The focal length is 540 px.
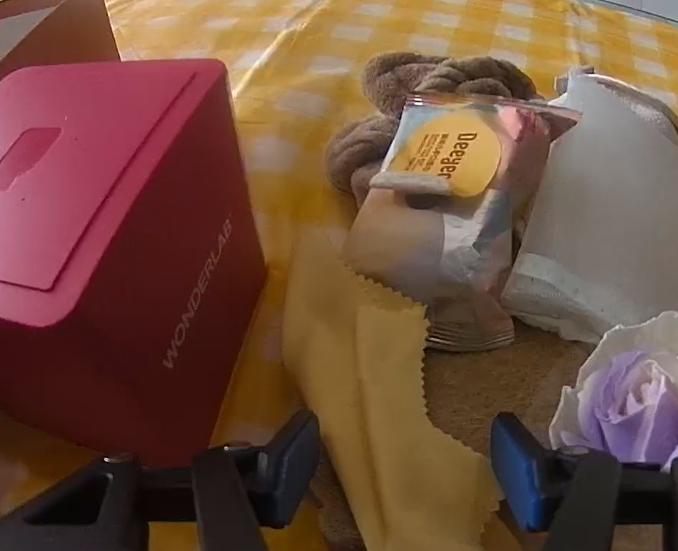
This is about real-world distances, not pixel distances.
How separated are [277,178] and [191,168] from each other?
154mm

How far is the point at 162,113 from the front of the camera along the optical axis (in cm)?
17.1

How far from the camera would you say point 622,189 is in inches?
9.21

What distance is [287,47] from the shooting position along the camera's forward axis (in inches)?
17.70

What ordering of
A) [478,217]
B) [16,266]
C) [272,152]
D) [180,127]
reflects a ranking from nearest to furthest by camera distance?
[16,266] < [180,127] < [478,217] < [272,152]

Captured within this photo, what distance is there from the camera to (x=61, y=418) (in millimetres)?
196

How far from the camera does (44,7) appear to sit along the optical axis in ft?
0.974

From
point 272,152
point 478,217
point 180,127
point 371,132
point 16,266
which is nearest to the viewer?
point 16,266

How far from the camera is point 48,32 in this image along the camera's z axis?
0.250 meters

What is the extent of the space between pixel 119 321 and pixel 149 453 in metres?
0.075

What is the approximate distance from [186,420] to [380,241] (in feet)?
0.351

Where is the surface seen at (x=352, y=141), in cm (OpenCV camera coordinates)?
(0.6, -7.4, 29.4)

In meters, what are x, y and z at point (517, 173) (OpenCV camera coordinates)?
(0.074, -0.044, 0.217)

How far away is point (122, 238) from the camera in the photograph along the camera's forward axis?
14.5 cm

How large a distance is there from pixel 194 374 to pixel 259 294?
7.4 centimetres

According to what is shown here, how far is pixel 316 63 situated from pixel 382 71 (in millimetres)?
140

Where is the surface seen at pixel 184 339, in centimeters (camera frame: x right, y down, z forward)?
(-5.7, 2.3, 19.4)

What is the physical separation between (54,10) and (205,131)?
16.7 cm

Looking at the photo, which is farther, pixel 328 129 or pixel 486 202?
pixel 328 129

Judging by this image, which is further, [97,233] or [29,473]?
[29,473]

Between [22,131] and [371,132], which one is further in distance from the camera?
[371,132]

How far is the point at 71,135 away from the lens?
6.63 inches

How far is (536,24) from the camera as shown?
0.461 m
